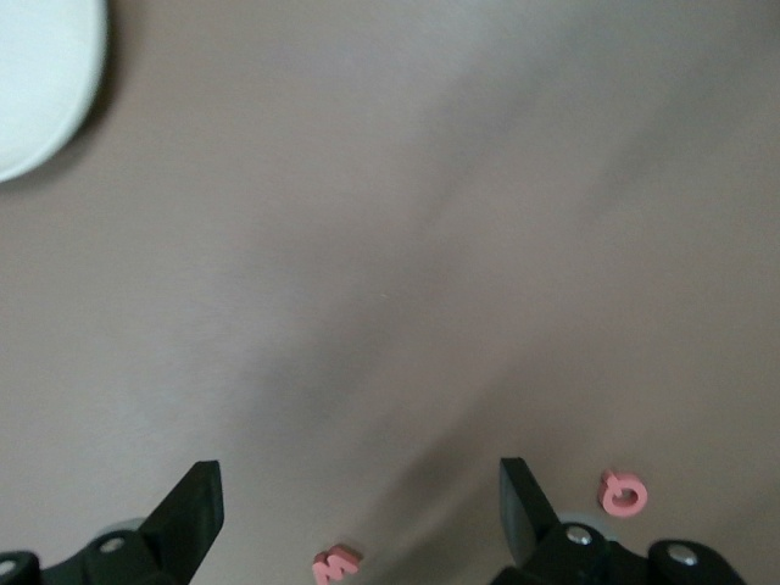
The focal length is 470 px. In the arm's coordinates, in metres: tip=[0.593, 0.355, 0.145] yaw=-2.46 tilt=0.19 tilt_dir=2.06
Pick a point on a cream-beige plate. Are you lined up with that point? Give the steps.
Cream-beige plate: at (37, 74)
Spot straight below the gripper: (381, 318)
Offset right in the picture ≈ -0.187 m
Offset up in the picture ≈ 0.145 m
Picture right, in the arm's axes = (cos(yaw), sin(yaw)) = (cos(-2.46), sin(-2.46)) = (-0.777, -0.630)
Picture up, in the arm's axes = (-sin(yaw), cos(yaw)) = (0.630, -0.777)
Move = offset right × picture right + offset up × picture up = -0.187 × (-0.777, -0.630) + 0.145 × (0.630, -0.777) = (0.237, 0.005) m
Target = tip + move = (0.593, 0.355) + (0.237, 0.005) = (0.830, 0.360) m
Length of the move = √(0.237² + 0.005²) = 0.237 m
Lined up (within 0.02 m)? 0.237 ≥ 0.02, so no
